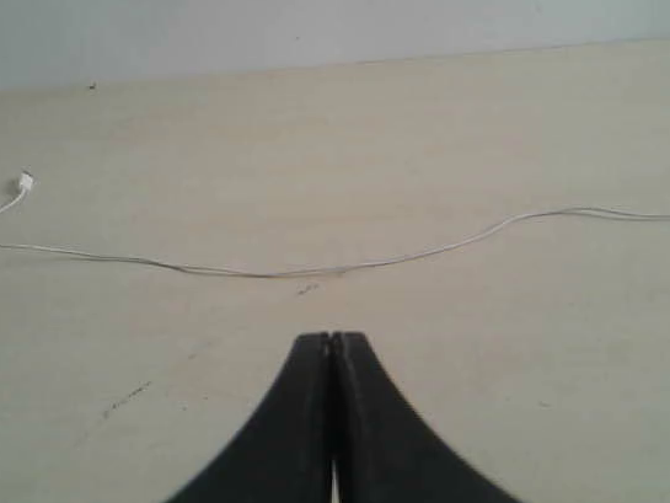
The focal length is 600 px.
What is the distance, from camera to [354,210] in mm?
443

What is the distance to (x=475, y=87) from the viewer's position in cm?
58.4

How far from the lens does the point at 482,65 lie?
621mm

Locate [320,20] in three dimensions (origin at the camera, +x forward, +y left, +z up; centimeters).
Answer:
(62.4, 1.5, 24.3)

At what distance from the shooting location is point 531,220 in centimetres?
42.0

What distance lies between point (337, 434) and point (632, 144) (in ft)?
1.529

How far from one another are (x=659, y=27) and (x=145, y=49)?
548 mm

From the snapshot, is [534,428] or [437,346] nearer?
[534,428]

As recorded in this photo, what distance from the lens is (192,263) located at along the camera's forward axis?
41.0 cm

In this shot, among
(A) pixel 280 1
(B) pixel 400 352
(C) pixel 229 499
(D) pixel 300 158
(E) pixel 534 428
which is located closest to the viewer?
(C) pixel 229 499

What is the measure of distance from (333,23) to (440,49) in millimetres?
120

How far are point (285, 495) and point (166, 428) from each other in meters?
0.266

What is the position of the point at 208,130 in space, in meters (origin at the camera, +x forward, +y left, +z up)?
(0.554, 0.117, 0.112)

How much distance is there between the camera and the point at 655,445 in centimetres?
28.9

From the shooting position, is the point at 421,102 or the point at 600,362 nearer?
the point at 600,362

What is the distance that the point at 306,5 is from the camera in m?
0.613

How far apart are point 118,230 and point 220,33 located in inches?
11.29

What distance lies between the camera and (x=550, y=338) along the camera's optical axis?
1.117ft

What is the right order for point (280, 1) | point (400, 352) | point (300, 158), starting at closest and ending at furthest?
1. point (400, 352)
2. point (300, 158)
3. point (280, 1)

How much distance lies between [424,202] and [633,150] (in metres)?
0.177

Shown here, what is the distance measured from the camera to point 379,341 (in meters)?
0.347

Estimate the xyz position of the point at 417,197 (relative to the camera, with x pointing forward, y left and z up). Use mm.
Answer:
(451, -62, 40)

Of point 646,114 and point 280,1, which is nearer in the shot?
point 646,114
